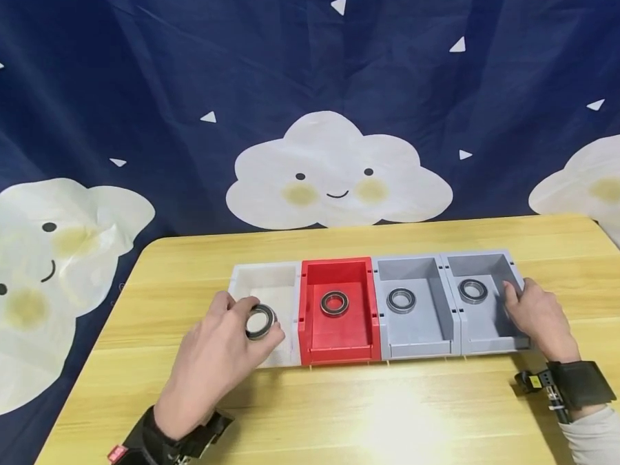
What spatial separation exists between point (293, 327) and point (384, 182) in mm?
349

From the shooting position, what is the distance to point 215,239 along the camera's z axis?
751 millimetres

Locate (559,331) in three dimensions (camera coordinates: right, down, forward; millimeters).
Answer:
(335, 149, 397)

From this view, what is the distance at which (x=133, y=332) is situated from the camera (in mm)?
636

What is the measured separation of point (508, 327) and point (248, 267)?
1.522ft

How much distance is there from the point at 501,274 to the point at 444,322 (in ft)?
0.468

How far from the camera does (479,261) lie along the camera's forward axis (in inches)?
22.79

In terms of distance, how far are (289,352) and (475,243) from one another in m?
0.436

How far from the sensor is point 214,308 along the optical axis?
1.268 feet

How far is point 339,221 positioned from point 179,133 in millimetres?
354

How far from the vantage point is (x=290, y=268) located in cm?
59.6

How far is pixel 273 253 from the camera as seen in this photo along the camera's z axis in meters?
0.697

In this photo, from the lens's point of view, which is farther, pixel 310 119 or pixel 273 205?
pixel 273 205

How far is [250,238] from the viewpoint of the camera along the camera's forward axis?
74.7 centimetres

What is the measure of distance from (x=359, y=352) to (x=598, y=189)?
23.36 inches

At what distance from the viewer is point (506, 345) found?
45.8cm

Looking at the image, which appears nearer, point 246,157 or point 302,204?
point 246,157

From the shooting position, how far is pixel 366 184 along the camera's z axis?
64.1cm

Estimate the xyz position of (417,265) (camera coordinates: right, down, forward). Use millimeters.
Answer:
(194, 67, 567)

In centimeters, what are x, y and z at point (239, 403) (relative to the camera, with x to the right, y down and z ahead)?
(-10.4, 28.4, 51.1)

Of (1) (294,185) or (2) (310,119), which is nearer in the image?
(2) (310,119)

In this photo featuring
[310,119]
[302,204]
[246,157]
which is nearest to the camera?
[310,119]

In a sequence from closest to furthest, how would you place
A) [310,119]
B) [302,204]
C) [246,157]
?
[310,119] < [246,157] < [302,204]
